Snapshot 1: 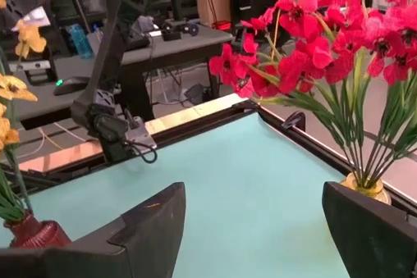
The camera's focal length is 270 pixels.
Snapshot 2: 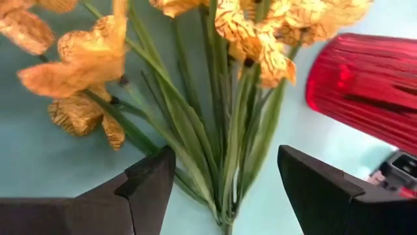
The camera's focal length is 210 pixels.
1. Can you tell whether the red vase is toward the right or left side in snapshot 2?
right
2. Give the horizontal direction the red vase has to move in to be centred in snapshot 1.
right
